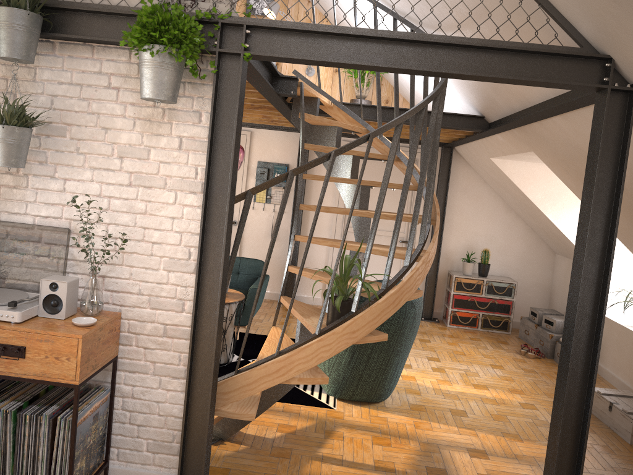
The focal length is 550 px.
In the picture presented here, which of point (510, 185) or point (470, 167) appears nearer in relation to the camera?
point (510, 185)

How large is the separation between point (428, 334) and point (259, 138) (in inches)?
135

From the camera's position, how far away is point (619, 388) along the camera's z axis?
541 cm

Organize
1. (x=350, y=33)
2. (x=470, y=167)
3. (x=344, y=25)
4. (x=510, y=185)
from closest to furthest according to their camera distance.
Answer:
(x=350, y=33) < (x=510, y=185) < (x=344, y=25) < (x=470, y=167)

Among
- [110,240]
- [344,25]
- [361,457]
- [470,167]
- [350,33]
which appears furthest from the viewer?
[470,167]

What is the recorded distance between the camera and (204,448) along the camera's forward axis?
2.85 metres

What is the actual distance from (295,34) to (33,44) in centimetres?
129

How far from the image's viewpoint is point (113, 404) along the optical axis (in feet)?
9.60

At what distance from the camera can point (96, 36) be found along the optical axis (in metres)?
2.80

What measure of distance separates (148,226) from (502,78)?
194 centimetres

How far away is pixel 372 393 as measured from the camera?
172 inches

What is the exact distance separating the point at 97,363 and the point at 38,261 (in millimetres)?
675

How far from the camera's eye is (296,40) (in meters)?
2.74

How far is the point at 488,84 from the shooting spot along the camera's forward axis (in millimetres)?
4285

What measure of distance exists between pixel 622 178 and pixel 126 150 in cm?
249

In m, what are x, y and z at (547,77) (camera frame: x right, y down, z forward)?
(1.13, -0.67, 2.68)

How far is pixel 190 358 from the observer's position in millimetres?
2830

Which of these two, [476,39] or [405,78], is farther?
[405,78]

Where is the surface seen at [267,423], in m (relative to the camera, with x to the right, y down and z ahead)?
(-0.35, 1.49, 3.90)

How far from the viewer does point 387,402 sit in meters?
4.51

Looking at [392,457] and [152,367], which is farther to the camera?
[392,457]

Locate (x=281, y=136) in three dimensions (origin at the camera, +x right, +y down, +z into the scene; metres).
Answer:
(-0.48, -1.07, 7.55)

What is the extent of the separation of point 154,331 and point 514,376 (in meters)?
3.97
